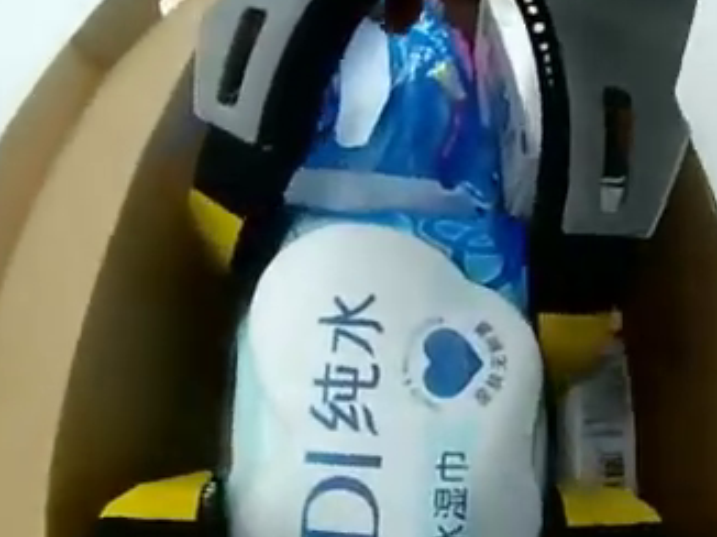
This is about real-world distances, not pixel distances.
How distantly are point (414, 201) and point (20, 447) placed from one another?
14.0 cm

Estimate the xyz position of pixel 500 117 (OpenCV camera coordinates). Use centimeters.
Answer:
(5.5, -5.9, 17.0)

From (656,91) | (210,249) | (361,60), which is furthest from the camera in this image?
(361,60)

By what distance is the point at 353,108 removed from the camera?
0.509 ft

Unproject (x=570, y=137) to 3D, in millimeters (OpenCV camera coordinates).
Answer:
(43, -27, 85)

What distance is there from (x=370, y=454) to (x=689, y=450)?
0.089 meters

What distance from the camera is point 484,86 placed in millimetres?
186

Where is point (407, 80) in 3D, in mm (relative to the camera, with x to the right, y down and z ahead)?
(17, -67, 157)

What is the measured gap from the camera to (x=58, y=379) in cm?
8.9

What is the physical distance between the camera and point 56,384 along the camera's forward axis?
0.292 ft

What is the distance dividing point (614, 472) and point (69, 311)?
0.533ft

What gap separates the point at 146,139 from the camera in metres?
0.119

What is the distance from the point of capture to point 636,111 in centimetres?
7.7

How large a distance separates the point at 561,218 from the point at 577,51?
37 millimetres

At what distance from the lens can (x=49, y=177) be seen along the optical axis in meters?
0.218

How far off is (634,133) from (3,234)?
26.6cm

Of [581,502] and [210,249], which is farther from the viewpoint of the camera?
[210,249]

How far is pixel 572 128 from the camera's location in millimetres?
84

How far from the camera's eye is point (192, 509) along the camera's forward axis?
8.7cm

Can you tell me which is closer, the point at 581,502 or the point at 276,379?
the point at 581,502

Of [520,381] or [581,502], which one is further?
[520,381]

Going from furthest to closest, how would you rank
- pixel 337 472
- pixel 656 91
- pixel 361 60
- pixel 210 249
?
1. pixel 361 60
2. pixel 210 249
3. pixel 337 472
4. pixel 656 91

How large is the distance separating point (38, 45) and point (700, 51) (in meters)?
0.580
